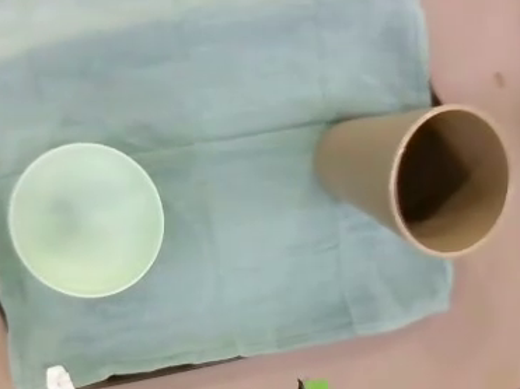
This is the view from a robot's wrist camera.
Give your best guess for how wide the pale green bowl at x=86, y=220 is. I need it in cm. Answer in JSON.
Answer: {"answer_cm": 12.3}
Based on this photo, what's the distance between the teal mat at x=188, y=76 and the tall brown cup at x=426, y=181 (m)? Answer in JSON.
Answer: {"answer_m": 0.203}
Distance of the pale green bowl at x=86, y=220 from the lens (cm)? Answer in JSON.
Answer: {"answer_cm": 40.6}
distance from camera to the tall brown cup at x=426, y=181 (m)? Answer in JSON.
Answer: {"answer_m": 0.364}
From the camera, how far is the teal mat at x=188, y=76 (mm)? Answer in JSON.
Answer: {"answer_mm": 389}
